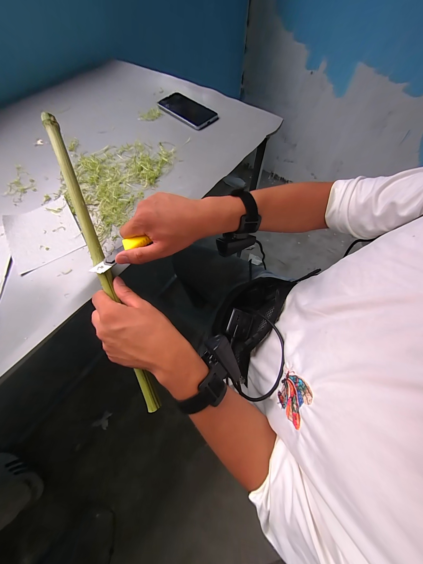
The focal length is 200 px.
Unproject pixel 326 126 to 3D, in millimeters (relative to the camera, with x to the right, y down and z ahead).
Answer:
(671, -904, 1165)

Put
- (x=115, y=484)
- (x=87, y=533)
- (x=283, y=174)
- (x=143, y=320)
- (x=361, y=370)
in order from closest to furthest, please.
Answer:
(x=361, y=370) → (x=143, y=320) → (x=87, y=533) → (x=115, y=484) → (x=283, y=174)

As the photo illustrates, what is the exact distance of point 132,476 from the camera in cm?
79.2

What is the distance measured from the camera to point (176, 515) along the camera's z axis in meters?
0.724

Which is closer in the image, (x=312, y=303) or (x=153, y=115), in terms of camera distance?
(x=312, y=303)

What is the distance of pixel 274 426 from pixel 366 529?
14.2 centimetres

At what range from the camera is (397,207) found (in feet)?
0.823

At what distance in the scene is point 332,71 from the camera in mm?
889

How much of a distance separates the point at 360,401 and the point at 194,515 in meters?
0.962

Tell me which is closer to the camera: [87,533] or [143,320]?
[143,320]

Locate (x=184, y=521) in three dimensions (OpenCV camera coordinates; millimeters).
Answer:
(-97, 856, 713)

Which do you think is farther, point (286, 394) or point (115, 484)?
point (115, 484)

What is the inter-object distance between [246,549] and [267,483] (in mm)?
798

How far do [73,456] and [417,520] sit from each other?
1.169 metres

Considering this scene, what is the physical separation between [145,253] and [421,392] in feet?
0.970

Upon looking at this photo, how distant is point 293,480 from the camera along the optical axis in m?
0.212

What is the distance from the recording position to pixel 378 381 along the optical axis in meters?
0.156

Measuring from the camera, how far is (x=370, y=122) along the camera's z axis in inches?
38.79

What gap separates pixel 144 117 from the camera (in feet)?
1.643

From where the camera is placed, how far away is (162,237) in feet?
0.903

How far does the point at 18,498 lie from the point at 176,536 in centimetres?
55.9

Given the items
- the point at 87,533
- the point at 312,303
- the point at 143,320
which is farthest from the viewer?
the point at 87,533

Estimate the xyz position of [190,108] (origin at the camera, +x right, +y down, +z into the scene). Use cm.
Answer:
(-5.4, -45.5, 52.4)
